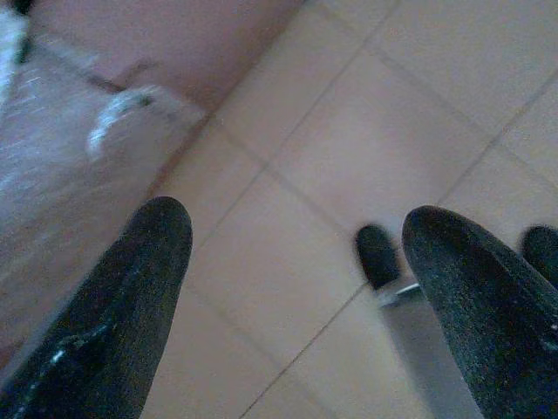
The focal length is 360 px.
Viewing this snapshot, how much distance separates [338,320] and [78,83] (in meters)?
0.576

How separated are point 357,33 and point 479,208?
389 millimetres

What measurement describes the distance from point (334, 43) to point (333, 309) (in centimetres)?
51.1

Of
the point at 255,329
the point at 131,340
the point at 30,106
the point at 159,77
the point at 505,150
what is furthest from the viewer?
the point at 255,329

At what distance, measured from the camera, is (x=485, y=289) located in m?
0.068

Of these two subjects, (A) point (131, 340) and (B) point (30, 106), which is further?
(B) point (30, 106)

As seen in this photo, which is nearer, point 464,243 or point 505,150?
point 464,243

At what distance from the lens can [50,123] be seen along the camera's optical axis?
38.9cm

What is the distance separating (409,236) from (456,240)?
20mm

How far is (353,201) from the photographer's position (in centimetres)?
67.2

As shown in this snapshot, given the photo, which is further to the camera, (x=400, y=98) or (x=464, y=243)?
(x=400, y=98)

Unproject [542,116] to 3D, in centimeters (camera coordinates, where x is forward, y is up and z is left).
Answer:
(59.5, 16.1, -44.7)

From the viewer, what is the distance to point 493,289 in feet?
0.217

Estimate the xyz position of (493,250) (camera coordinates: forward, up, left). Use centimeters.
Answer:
(7.3, -0.8, -4.5)

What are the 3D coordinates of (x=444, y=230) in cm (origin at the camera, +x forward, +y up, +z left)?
(8.6, -0.5, -4.0)

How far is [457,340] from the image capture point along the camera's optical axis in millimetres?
79

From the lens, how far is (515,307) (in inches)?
2.41

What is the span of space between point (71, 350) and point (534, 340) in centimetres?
7.4

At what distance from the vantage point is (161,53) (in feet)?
1.493

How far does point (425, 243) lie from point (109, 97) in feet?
1.470

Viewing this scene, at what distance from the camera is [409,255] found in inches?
4.00

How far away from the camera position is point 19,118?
0.351 m

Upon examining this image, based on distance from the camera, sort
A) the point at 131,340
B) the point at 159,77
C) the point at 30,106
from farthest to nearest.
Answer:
1. the point at 159,77
2. the point at 30,106
3. the point at 131,340
